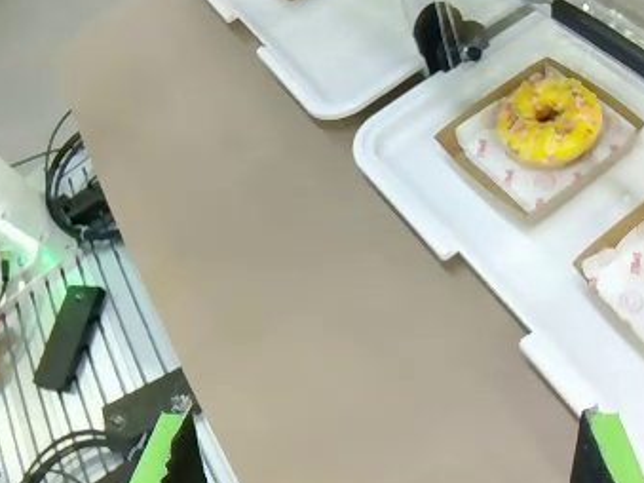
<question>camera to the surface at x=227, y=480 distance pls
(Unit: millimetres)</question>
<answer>685</answer>
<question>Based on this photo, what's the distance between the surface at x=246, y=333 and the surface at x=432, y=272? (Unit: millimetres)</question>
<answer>174</answer>
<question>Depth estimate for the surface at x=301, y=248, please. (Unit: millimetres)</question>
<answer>639</answer>
